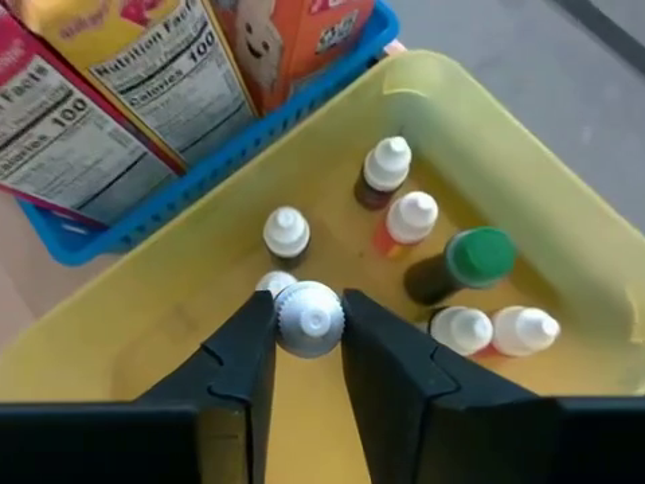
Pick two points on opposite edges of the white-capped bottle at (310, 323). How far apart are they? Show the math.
Physical size ~ 1.6 cm
Endpoints: (306, 282), (315, 358)
Apparent size = sqrt((315 - 306)**2 + (358 - 282)**2) = 77 px
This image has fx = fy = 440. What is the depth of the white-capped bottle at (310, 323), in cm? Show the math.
Distance = focal length * physical size / apparent size = 440 * 1.6 / 77 = 9.1 cm
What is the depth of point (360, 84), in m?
0.149
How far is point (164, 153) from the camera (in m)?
0.167
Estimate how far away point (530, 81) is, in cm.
116.5
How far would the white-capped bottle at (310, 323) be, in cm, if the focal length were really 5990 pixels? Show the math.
Distance = focal length * physical size / apparent size = 5990 * 1.6 / 77 = 124.5 cm
